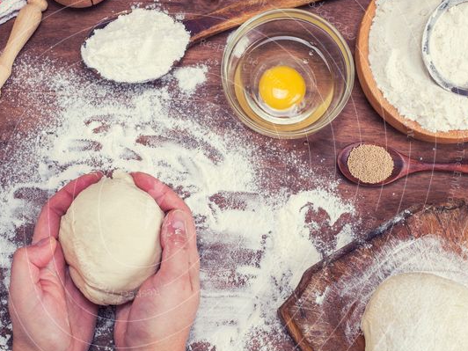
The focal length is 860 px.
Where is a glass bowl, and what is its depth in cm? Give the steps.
Position in the image: (285, 53)
Opposite edges: (223, 60), (354, 83)
Apparent size = √((354 − 223)² + (83 − 60)²) = 133 px
True size ≈ 12.4 cm
Distance = focal length × true size ÷ apparent size = 860 × 12.4 ÷ 133 = 80.2 cm
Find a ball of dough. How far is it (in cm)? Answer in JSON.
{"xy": [425, 334], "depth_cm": 74.0}
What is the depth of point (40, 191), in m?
0.811
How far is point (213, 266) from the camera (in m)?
0.806
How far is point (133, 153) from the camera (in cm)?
81.3
